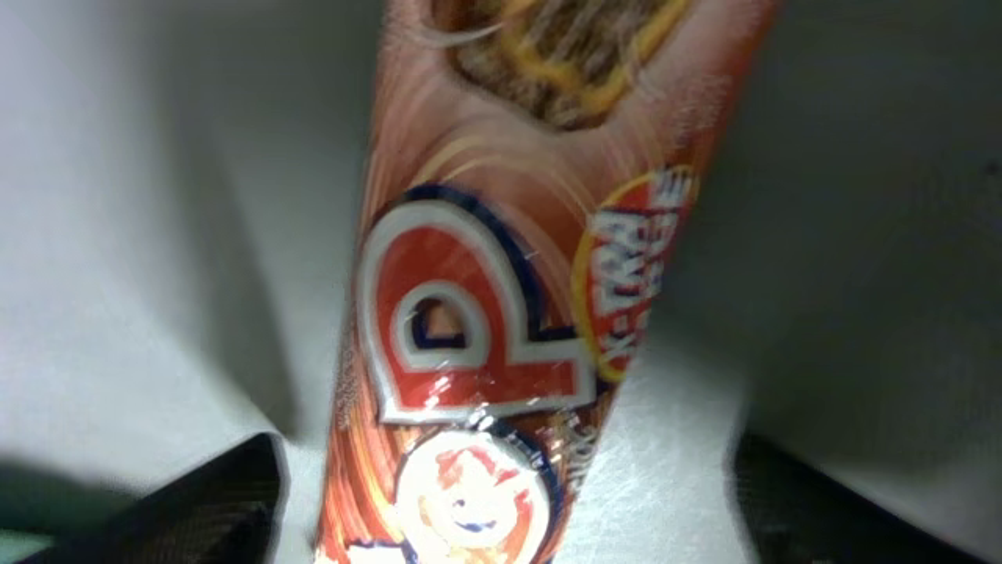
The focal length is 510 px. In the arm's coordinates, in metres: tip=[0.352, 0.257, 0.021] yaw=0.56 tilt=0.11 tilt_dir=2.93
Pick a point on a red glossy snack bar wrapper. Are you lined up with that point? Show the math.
Red glossy snack bar wrapper: pixel (555, 101)
Where the gripper would land: (499, 462)
Offset right in the picture ≈ 0.007 m
Offset up in the picture ≈ 0.064 m
Picture right, in the arm's axes = (cos(yaw), sin(yaw)) = (cos(0.56), sin(0.56)) = (0.847, 0.531)
Picture up, in the arm's axes = (-sin(yaw), cos(yaw)) = (-0.531, 0.847)
Move = offset right * picture right + offset up * picture up = 0.007 * (0.847, 0.531) + 0.064 * (-0.531, 0.847) = (-0.028, 0.058) m
Target = tip + move = (0.352, 0.257) + (-0.028, 0.058) = (0.324, 0.315) m
Length of the move = sqrt((-0.028)^2 + 0.058^2) = 0.064 m
Lined up (within 0.02 m)? 0.064 >= 0.02, so no
